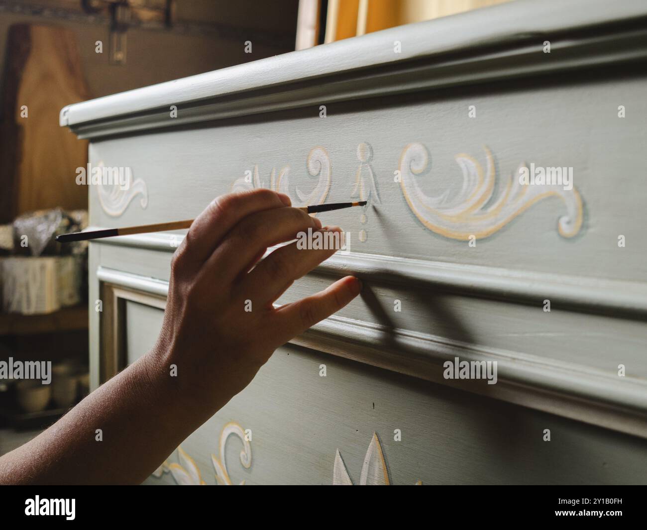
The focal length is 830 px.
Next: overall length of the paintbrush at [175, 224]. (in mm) 175 mm.
